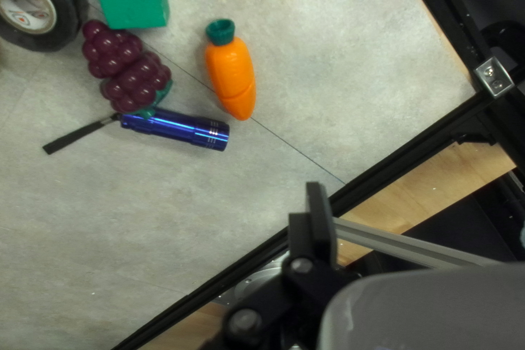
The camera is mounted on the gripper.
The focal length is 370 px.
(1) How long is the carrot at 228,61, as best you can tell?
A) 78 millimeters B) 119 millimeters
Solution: A
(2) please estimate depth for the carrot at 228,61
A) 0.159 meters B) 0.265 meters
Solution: B
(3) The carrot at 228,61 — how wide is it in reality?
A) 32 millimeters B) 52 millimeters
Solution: A
